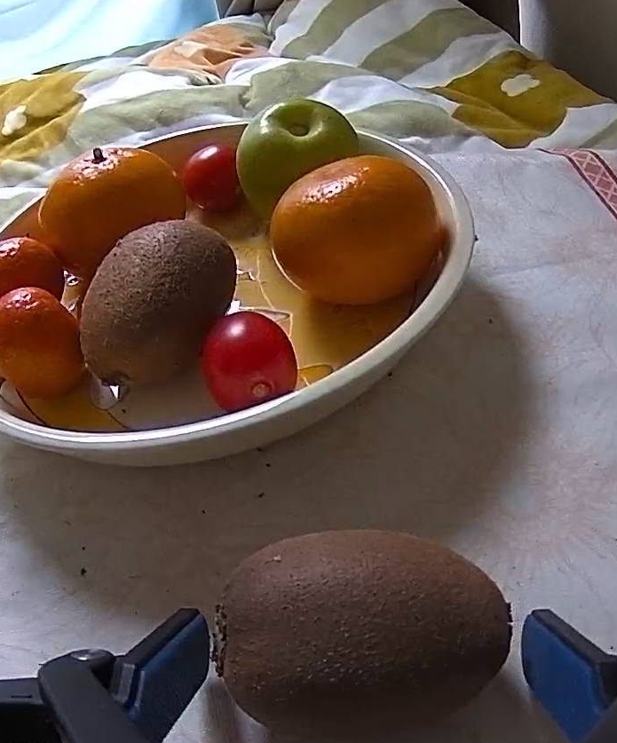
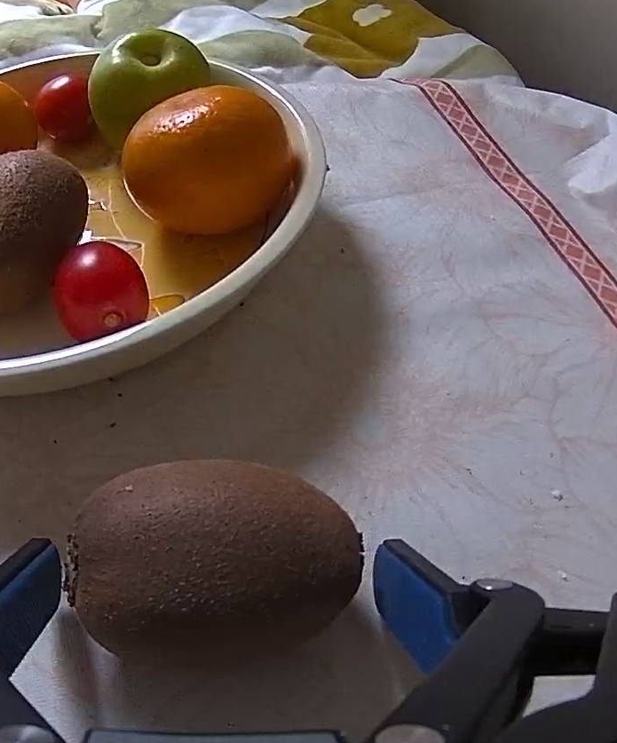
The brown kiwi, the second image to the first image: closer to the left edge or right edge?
Right edge
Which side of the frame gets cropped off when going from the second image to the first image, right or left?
Right
